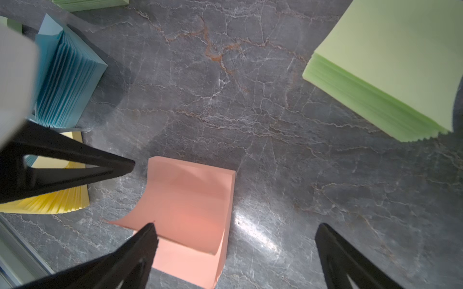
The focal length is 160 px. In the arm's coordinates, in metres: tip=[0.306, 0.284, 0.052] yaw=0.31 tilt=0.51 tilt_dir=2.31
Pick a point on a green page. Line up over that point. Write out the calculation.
Green page: at (394, 42)
Going straight down, the gripper lands at: (248, 203)
Error right in the picture ≈ 0.095 m
Error up in the picture ≈ 0.109 m
Picture right, in the arm's axes = (cos(yaw), sin(yaw)) = (cos(0.31), sin(0.31)) = (0.952, 0.305)
Picture up, in the arm's axes = (-sin(yaw), cos(yaw)) = (-0.305, 0.952)
Move = error right * picture right + error up * picture up = 0.095 * (0.952, 0.305) + 0.109 * (-0.305, 0.952) = (0.057, 0.133) m
Goal = tip + move = (0.306, 0.284) + (0.057, 0.133) = (0.363, 0.417) m
Length of the move = sqrt(0.057^2 + 0.133^2) = 0.145 m
Lined up before moving (within 0.02 m)? 0.145 >= 0.02, so no
